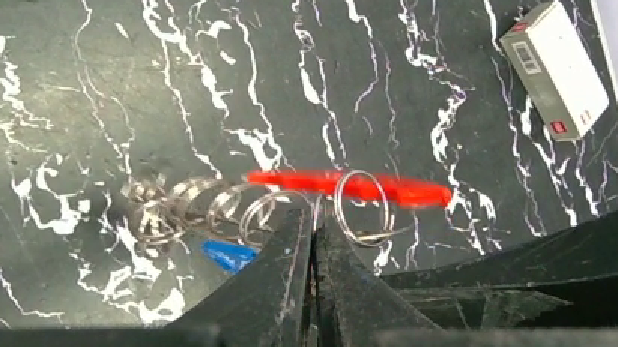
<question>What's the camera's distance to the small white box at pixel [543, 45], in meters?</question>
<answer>0.504 meters, roughly.</answer>
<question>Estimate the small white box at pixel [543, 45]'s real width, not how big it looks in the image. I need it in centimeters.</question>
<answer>Roughly 6.2 centimeters.</answer>
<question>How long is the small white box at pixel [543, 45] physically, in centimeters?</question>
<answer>around 11.9 centimeters</answer>
